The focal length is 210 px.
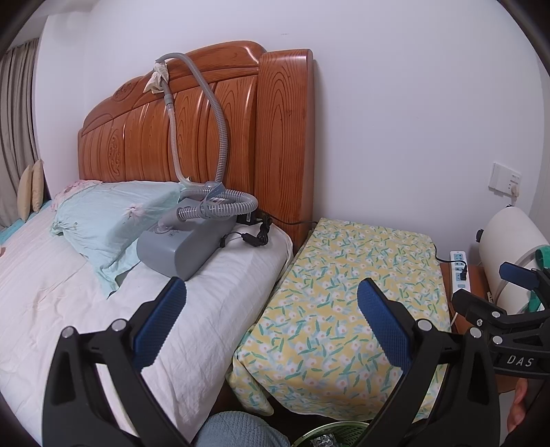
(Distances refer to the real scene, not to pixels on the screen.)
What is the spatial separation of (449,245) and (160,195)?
97.9 cm

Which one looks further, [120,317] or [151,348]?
[120,317]

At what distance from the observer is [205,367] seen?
0.865 feet

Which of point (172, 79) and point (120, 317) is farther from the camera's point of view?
point (172, 79)

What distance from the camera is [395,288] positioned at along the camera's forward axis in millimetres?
405

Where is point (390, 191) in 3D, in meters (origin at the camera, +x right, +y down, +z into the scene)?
(0.376, -0.103, 0.587)

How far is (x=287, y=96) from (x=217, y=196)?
1.053 ft

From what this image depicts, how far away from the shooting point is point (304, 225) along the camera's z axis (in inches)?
24.37

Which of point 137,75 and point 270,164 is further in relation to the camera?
point 137,75

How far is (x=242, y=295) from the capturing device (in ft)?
1.253

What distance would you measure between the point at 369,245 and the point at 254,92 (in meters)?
0.526

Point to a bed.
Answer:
[69, 303]

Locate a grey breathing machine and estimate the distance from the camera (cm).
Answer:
(186,244), 37.7 cm

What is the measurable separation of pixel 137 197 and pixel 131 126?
16.86 inches

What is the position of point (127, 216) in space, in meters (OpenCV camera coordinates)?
(-0.369, -0.019, 0.452)

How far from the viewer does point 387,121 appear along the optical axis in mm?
497

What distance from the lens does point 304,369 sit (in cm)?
27.6

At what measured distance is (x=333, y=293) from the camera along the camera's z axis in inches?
16.32

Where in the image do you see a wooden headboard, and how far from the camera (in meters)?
(239, 137), 0.518 meters

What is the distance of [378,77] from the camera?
0.443 metres
